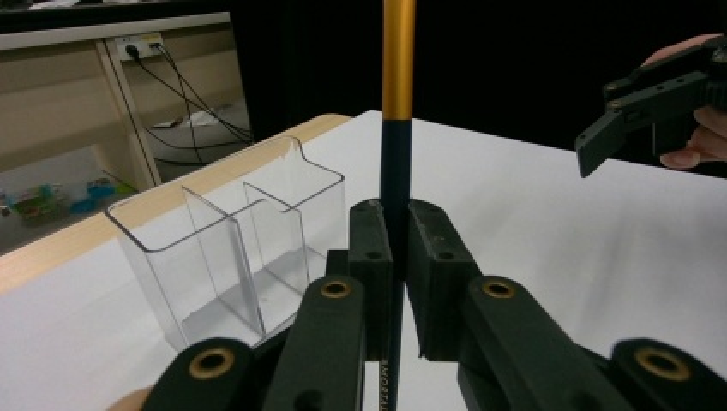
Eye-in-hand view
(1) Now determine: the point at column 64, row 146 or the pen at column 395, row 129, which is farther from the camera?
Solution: The point at column 64, row 146
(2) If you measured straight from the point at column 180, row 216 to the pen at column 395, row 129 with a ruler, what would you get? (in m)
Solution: Around 0.192 m
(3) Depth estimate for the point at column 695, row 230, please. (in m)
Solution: Around 0.338 m
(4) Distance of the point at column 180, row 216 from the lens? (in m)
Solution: Around 0.232 m
